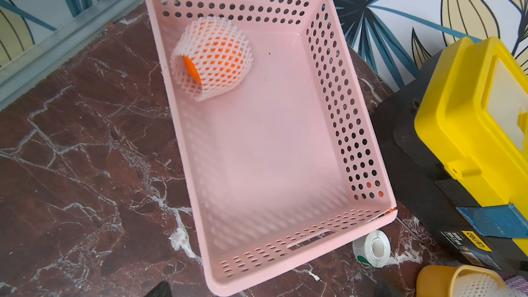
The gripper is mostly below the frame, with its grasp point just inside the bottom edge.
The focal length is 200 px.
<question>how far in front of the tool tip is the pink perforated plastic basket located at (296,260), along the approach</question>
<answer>The forward offset of the pink perforated plastic basket from the gripper's fingertips along the gripper's axis is 92 mm.</answer>
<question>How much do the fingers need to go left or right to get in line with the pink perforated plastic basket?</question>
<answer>Laterally, the pink perforated plastic basket lies away from the gripper tips by 26 mm to the right.</answer>
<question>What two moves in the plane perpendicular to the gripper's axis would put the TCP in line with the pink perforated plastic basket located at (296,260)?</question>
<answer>Aligning the claw with the pink perforated plastic basket located at (296,260) in the gripper's frame takes 26 mm to the right and 86 mm down.</answer>
